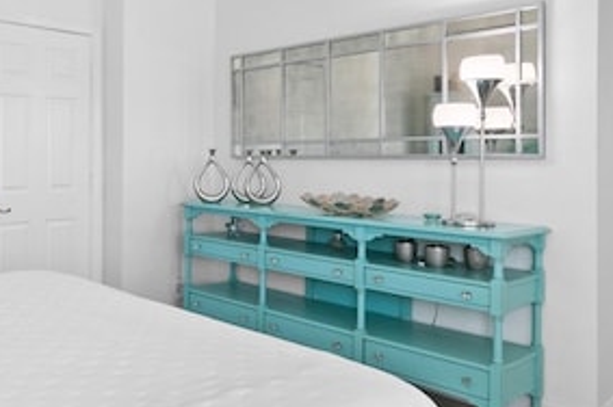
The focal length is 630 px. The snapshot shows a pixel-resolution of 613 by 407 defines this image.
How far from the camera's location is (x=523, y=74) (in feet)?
10.5

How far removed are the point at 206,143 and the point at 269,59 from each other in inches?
31.1

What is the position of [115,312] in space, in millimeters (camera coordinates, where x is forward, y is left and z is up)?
(2082, 648, -369)

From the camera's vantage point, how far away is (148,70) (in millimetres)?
4080

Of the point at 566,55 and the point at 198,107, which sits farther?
the point at 198,107

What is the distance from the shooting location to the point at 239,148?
4.45m

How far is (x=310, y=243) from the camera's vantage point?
12.9ft

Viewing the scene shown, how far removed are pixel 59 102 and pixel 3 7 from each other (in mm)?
680

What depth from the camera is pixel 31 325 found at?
74.9 inches

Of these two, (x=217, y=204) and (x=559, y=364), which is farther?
(x=217, y=204)

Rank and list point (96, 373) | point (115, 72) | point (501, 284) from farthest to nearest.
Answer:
point (115, 72) > point (501, 284) > point (96, 373)

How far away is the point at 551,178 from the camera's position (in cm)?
318

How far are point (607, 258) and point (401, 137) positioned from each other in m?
1.11

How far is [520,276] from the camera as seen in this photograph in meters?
3.12

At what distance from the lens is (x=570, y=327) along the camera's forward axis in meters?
3.17

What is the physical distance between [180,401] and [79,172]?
2.88 metres

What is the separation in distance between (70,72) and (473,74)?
242 centimetres

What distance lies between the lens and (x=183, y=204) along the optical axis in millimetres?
4315

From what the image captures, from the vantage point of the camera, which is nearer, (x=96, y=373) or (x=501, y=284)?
(x=96, y=373)

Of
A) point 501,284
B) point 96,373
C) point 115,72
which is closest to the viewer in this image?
point 96,373

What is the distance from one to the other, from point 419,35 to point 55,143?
7.44 feet

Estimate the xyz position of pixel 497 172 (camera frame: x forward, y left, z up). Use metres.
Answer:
(3.34, -0.89, 0.17)

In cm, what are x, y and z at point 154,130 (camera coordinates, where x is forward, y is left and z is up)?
(415, 104, 49)
